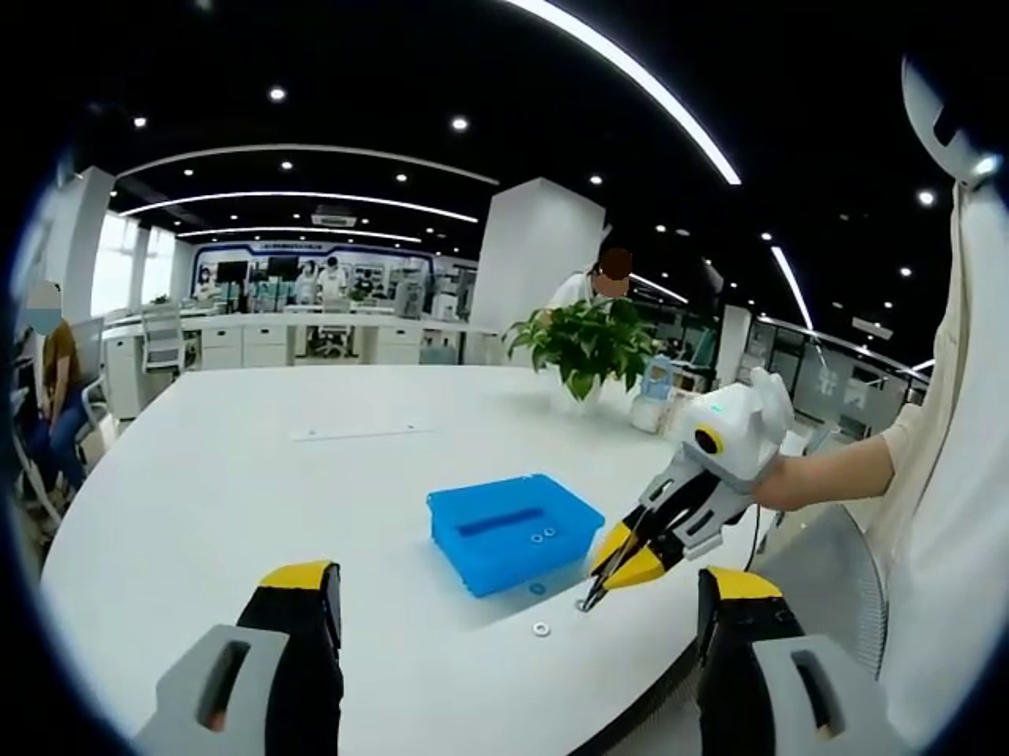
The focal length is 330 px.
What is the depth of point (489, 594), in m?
0.281
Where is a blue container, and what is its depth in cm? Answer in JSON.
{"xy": [510, 531], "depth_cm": 38.1}
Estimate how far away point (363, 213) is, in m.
4.292
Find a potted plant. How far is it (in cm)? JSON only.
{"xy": [596, 342], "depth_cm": 77.3}
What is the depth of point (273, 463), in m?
0.393
